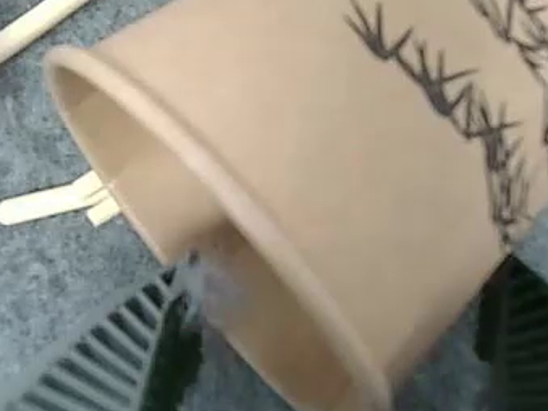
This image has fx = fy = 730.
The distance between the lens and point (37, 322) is 0.15 metres.
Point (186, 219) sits 0.14 metres from the camera.
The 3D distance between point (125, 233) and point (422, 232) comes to 0.08 metres.
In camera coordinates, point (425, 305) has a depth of 0.09 metres.
